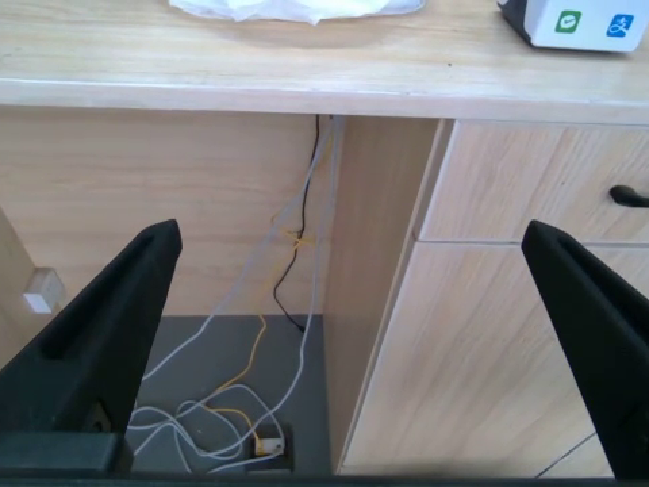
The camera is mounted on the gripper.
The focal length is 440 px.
Find the depth of pixel x=296, y=375. I need it in cm. Number only.

113.8

Is pixel x=142, y=69 at a shallower depth than pixel x=50, y=417? True or false?

False.

Distance of pixel x=572, y=48 from camera < 28 cm? True or false?

False.

Which of pixel x=73, y=154 and pixel x=326, y=345 is at the greater distance from the camera?

pixel x=326, y=345

depth of pixel x=104, y=374
I need it in cm. Number only.

8.2

Find the real distance, not the image one, between pixel x=142, y=69 and pixel x=296, y=375. I need it in cm. Number only.

94.4

